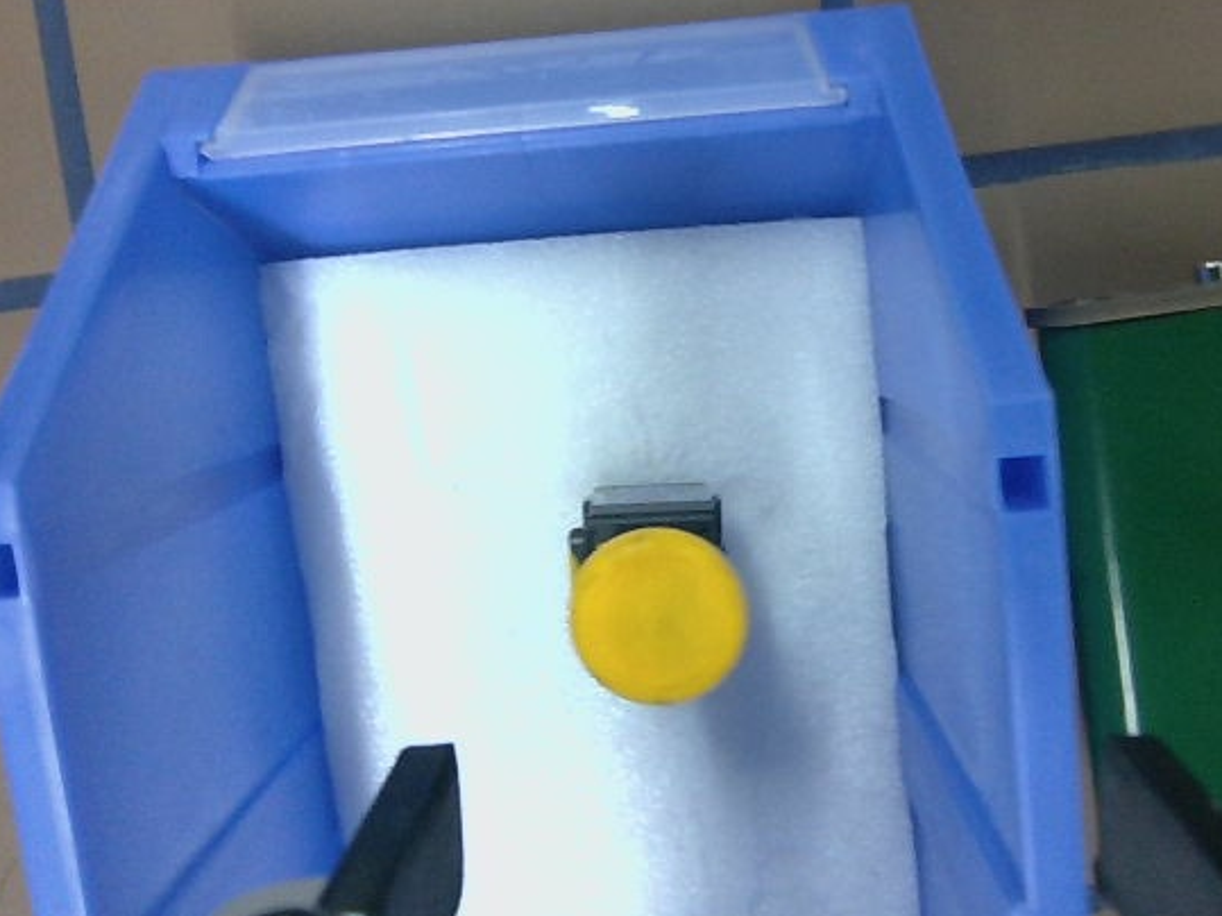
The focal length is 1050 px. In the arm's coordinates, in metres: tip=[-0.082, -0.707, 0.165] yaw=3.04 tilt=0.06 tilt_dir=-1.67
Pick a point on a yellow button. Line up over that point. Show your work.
Yellow button: pixel (663, 608)
Spot straight below the gripper: (752, 645)
Offset right in the image ≈ -0.019 m
Offset up in the image ≈ 0.008 m
Image right, in the arm's axes = (cos(yaw), sin(yaw)) = (cos(3.04), sin(3.04)) = (-0.995, 0.101)
Image up, in the arm's axes = (-sin(yaw), cos(yaw)) = (-0.101, -0.995)
Move = offset right × image right + offset up × image up = -0.019 × (-0.995, 0.101) + 0.008 × (-0.101, -0.995) = (0.018, -0.010) m
Goal = tip + move = (-0.082, -0.707) + (0.018, -0.010) = (-0.064, -0.717) m
Distance to move = √(0.018² + (-0.010)²) = 0.021 m
Lined up before the move (within 0.02 m)? 0.021 ≥ 0.02, so no
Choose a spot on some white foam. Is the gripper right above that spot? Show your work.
White foam: pixel (465, 388)
Spot straight below the gripper: (752, 645)
Offset right in the image ≈ -0.076 m
Offset up in the image ≈ 0.053 m
Image right, in the arm's axes = (cos(yaw), sin(yaw)) = (cos(3.04), sin(3.04)) = (-0.995, 0.101)
Image up, in the arm's axes = (-sin(yaw), cos(yaw)) = (-0.101, -0.995)
Move = offset right × image right + offset up × image up = -0.076 × (-0.995, 0.101) + 0.053 × (-0.101, -0.995) = (0.070, -0.060) m
Goal = tip + move = (-0.082, -0.707) + (0.070, -0.060) = (-0.012, -0.767) m
Distance to move = √(0.070² + (-0.060)²) = 0.092 m
Lined up (within 0.02 m)? 0.092 ≥ 0.02, so no
